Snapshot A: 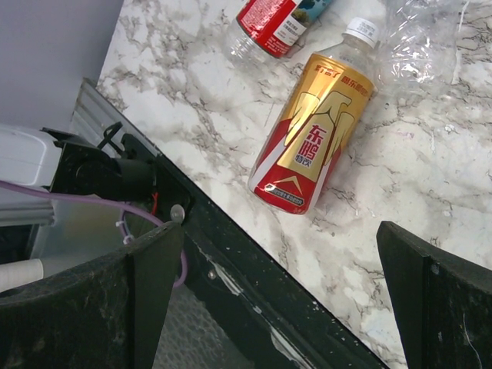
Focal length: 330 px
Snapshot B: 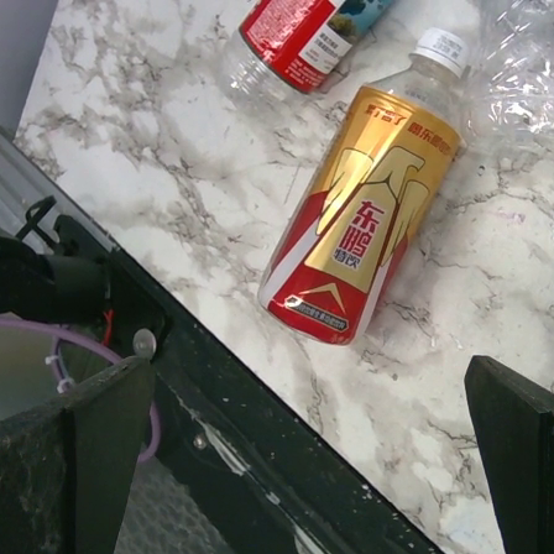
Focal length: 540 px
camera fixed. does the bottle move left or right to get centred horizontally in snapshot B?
left
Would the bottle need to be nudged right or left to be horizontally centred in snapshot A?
left
